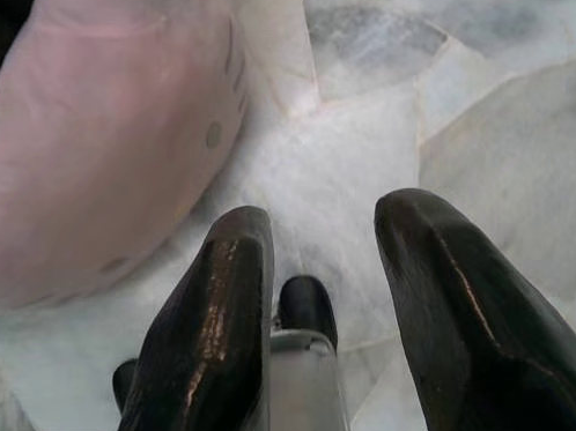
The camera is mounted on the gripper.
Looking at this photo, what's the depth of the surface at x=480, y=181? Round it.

65 centimeters.

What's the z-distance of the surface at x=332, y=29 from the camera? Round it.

66 centimeters.

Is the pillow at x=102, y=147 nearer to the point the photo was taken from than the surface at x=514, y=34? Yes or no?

Yes.

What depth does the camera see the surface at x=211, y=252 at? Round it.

7 centimeters.

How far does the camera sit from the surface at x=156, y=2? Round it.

39 centimeters.

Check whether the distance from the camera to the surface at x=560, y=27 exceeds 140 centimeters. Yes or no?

No.

